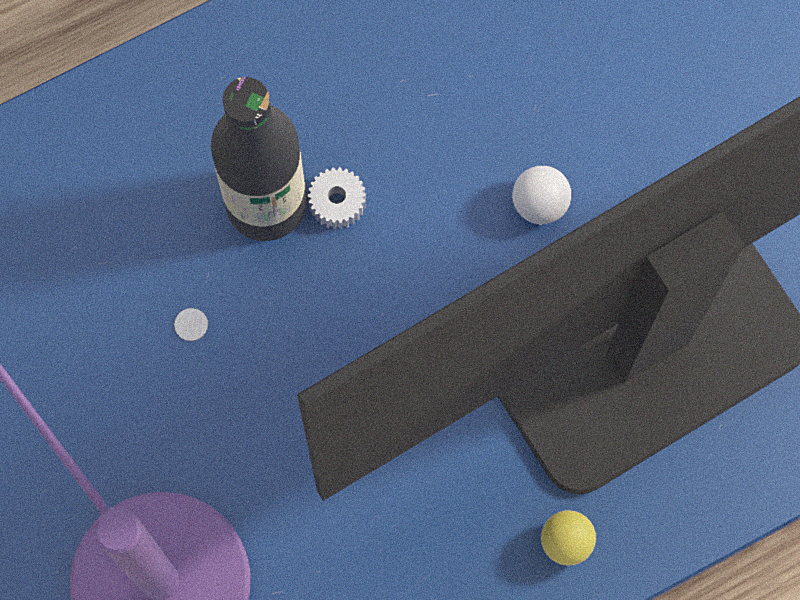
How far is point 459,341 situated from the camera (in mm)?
1276

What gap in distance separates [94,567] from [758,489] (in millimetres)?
476

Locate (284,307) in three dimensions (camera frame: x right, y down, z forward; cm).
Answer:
(-8.5, 0.5, 163.9)

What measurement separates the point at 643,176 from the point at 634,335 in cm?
19.9

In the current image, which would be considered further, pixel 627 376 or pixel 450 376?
pixel 627 376

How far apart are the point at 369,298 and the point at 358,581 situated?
207 mm

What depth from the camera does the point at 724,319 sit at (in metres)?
1.628

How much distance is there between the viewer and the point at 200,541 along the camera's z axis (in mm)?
1583

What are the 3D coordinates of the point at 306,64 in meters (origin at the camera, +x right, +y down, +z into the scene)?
(-0.070, -0.177, 1.685)

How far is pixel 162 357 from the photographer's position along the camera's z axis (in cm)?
163.0

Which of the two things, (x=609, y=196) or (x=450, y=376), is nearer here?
(x=450, y=376)

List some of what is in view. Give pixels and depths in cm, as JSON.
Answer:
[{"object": "gear", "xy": [331, 187], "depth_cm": 164.3}]

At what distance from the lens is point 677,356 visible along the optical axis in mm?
1621

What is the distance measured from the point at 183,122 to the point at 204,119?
0.016 meters

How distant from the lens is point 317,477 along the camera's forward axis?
4.670ft

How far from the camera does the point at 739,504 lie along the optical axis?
160.5 cm

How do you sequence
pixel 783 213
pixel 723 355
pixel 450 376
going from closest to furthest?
1. pixel 450 376
2. pixel 783 213
3. pixel 723 355

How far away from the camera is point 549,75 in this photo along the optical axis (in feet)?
5.523
